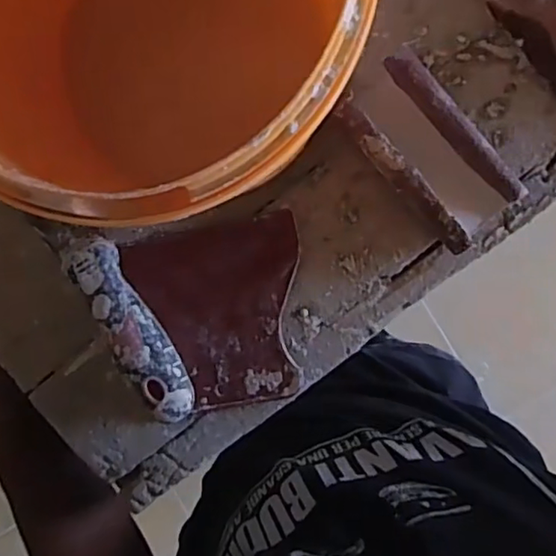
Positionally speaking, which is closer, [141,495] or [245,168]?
[245,168]

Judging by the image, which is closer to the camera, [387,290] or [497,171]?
[497,171]

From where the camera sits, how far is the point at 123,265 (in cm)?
34.1

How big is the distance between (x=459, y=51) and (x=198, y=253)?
18.1cm

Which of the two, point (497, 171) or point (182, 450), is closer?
point (497, 171)

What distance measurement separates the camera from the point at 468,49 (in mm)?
322

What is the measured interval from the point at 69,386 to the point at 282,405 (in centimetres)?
12.7

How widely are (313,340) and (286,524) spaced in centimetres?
11.9

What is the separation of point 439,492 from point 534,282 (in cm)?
126.8

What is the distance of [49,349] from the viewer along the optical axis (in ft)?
1.162

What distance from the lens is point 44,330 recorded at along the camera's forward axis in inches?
13.92

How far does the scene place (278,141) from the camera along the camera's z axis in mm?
186

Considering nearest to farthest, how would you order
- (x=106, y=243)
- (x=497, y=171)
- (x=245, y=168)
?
(x=245, y=168) < (x=497, y=171) < (x=106, y=243)

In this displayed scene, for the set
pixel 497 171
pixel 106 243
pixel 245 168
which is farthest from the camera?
pixel 106 243

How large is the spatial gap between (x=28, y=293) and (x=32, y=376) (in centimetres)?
5.0

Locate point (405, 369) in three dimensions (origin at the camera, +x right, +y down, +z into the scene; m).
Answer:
(0.130, 0.092, 0.603)

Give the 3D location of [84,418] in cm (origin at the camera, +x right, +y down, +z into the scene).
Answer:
(-11.5, 8.4, 35.5)

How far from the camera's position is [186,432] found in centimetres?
34.9

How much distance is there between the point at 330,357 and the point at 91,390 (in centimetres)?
14.2

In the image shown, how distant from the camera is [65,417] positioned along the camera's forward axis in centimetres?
35.6

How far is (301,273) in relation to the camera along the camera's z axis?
33.9 cm

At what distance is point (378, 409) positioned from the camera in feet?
1.466

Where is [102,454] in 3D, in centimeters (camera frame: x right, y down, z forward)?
(-10.4, 10.5, 35.5)
